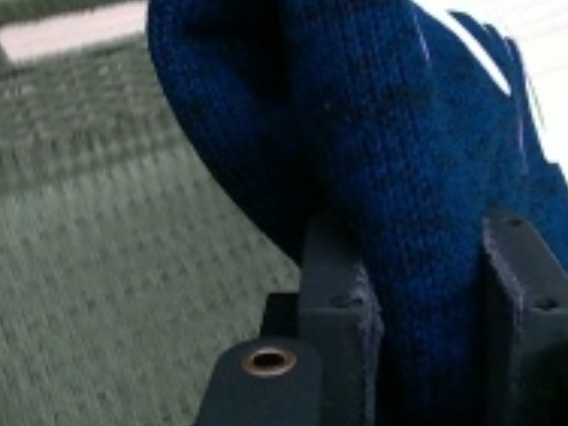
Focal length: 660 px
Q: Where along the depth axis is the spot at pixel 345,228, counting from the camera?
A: 9.6 cm
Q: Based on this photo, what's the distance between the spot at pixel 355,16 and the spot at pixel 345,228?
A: 3.0 cm
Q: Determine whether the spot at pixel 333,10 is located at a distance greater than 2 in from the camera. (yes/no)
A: Yes
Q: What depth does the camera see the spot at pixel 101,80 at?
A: 40.5 cm
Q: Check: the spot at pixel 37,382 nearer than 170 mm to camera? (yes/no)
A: No
